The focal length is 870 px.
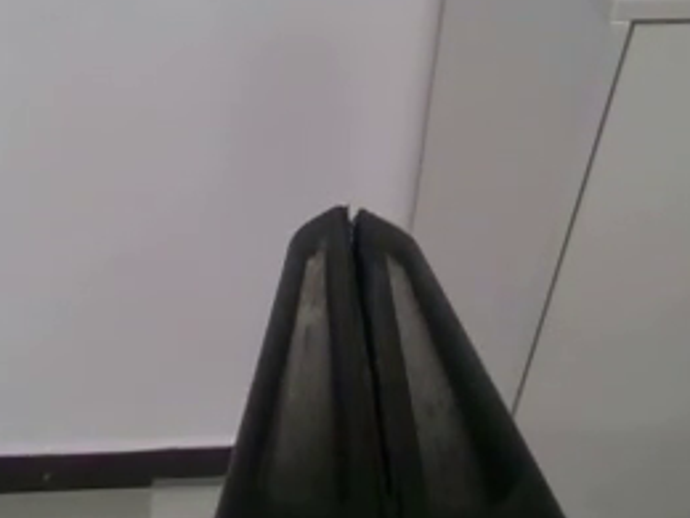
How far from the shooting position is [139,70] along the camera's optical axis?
71.6 centimetres

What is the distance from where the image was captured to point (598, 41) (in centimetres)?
41.6

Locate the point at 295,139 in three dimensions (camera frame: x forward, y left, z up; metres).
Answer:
(0.784, 0.048, 0.108)

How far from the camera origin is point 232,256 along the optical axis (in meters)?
0.865

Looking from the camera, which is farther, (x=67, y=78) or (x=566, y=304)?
(x=67, y=78)

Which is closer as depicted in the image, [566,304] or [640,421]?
[566,304]

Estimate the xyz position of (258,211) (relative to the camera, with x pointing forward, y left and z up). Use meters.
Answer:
(0.831, 0.087, 0.046)

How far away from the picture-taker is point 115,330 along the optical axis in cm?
91.1

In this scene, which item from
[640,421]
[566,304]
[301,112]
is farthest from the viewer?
[301,112]

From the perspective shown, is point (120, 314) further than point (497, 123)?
Yes

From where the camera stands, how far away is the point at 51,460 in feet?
3.378

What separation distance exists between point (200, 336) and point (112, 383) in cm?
12.5

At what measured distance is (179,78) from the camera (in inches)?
28.62

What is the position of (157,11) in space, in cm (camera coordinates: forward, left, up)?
(68.6, 15.3, 19.8)

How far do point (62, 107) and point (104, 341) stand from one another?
294 mm

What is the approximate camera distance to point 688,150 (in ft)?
1.496

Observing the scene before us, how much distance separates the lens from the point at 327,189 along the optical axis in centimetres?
82.3

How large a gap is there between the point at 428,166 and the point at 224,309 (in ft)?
0.909

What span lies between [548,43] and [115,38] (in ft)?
1.212

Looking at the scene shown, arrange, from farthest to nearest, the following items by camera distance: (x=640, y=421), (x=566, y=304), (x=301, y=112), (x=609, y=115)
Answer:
(x=301, y=112) > (x=640, y=421) > (x=566, y=304) > (x=609, y=115)

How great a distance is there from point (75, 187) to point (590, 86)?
0.509 metres

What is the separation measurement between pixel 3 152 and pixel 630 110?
0.543 meters

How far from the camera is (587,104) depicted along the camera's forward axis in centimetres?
43.6
